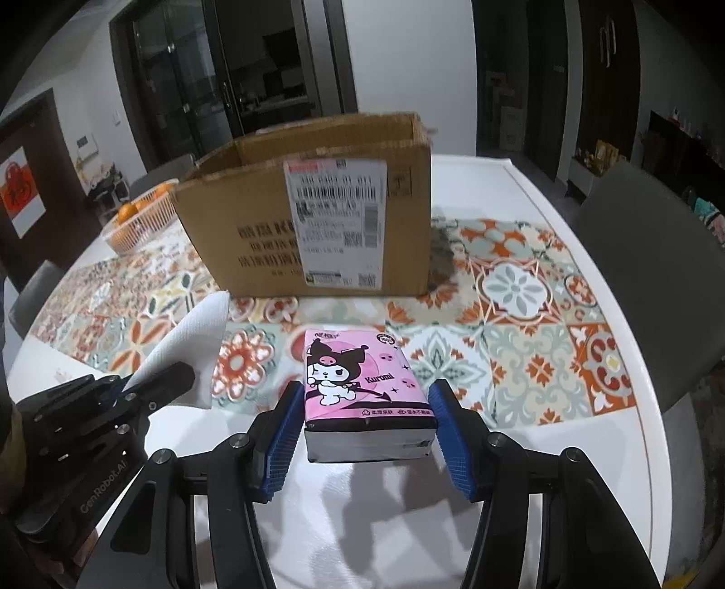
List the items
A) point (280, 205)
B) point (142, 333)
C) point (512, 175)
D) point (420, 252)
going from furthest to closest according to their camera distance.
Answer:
point (512, 175), point (142, 333), point (420, 252), point (280, 205)

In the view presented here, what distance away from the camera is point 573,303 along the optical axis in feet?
0.78

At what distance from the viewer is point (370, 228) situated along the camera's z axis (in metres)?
0.21

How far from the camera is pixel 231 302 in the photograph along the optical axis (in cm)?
29.6

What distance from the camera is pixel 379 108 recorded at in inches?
42.70

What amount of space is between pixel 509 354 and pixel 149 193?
89.6cm

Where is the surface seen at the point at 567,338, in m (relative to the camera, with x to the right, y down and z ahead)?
(0.189, 0.025, 0.213)

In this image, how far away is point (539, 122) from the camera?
203.7cm

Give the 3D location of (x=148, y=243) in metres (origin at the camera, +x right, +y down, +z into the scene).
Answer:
(-0.495, -0.156, 0.477)

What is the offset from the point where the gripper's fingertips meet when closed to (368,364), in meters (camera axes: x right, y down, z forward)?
(0.000, -0.013, -0.004)

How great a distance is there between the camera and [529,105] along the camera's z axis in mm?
2113

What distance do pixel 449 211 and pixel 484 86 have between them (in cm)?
338.7

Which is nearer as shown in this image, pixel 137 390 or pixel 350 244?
pixel 137 390

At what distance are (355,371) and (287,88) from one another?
394.2 centimetres

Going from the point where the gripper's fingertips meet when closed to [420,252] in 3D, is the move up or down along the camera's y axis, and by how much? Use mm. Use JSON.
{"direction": "up", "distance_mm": 86}

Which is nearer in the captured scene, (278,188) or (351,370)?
(351,370)

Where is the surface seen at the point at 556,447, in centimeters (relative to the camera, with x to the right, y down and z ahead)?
(14.1, 10.1, 15.5)

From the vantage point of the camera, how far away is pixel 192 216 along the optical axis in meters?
0.21

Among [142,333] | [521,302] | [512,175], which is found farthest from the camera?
[512,175]

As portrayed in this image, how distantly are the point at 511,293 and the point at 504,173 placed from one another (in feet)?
1.19

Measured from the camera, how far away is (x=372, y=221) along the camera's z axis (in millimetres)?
205

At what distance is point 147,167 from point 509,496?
2.30 metres

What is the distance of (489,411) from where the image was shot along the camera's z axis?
18.5 centimetres

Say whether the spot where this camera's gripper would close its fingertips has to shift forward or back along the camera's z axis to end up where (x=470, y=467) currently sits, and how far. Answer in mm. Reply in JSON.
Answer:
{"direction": "back", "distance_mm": 61}

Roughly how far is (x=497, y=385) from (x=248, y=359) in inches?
8.60

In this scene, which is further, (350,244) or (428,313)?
(428,313)

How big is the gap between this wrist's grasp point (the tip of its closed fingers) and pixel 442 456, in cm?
9.0
